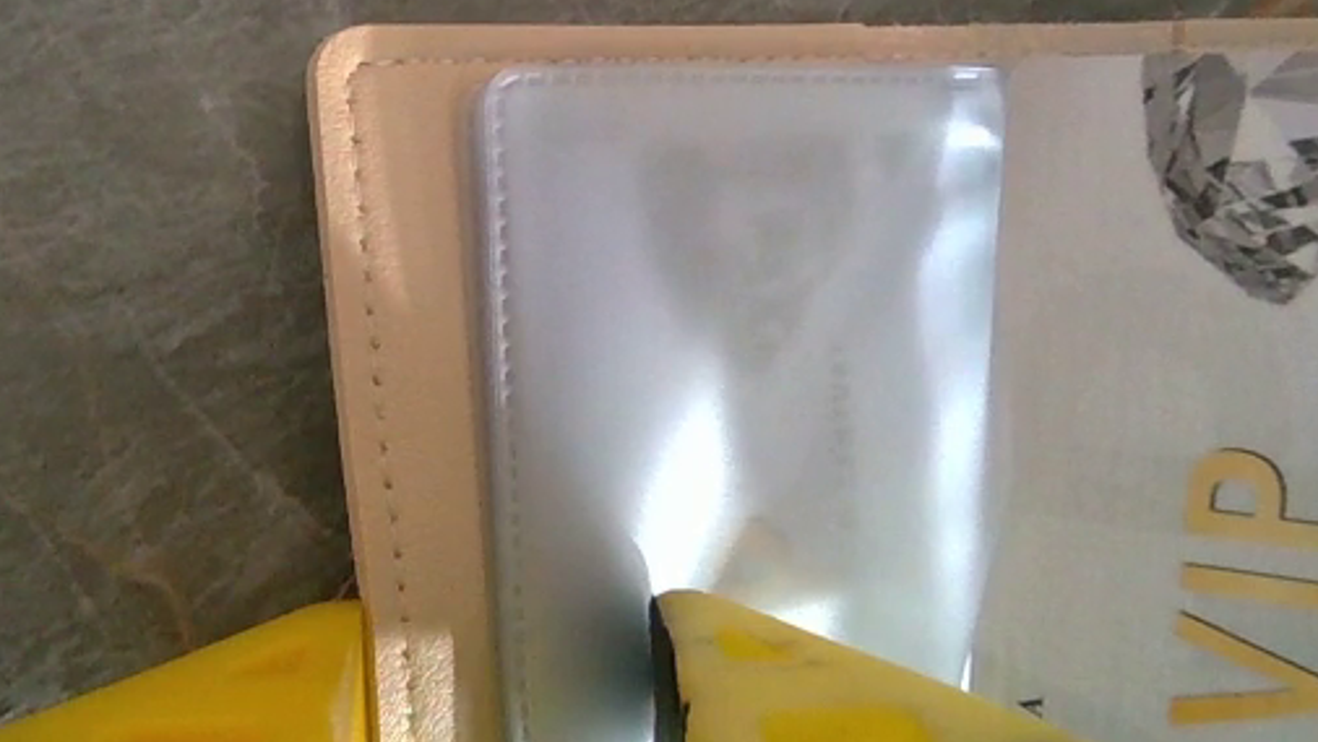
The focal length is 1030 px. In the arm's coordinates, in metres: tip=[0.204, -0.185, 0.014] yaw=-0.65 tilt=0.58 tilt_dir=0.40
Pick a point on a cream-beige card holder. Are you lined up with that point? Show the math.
Cream-beige card holder: at (397, 324)
Where the gripper would land: (526, 652)
Offset right in the picture ≈ -0.012 m
Offset up in the picture ≈ 0.030 m
Picture right, in the arm's axes = (cos(yaw), sin(yaw)) = (cos(-0.65), sin(-0.65)) = (0.796, -0.605)
Picture up, in the arm's axes = (-sin(yaw), cos(yaw)) = (0.605, 0.796)
Move = offset right × picture right + offset up × picture up = -0.012 × (0.796, -0.605) + 0.030 × (0.605, 0.796) = (0.009, 0.031) m
Goal = tip + move = (0.204, -0.185) + (0.009, 0.031) = (0.213, -0.154) m
Distance to move = √(0.009² + 0.031²) = 0.032 m
Lined up (within 0.02 m)? 0.032 ≥ 0.02, so no
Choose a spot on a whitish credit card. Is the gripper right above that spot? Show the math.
Whitish credit card: at (1230, 428)
Where the gripper would land: (526, 652)
Offset right in the picture ≈ 0.086 m
Offset up in the picture ≈ 0.016 m
Picture right, in the arm's axes = (cos(yaw), sin(yaw)) = (cos(-0.65), sin(-0.65)) = (0.796, -0.605)
Picture up, in the arm's axes = (-sin(yaw), cos(yaw)) = (0.605, 0.796)
Move = offset right × picture right + offset up × picture up = 0.086 × (0.796, -0.605) + 0.016 × (0.605, 0.796) = (0.078, -0.039) m
Goal = tip + move = (0.204, -0.185) + (0.078, -0.039) = (0.282, -0.224) m
Distance to move = √(0.078² + (-0.039)²) = 0.087 m
Lined up (within 0.02 m)? 0.087 ≥ 0.02, so no
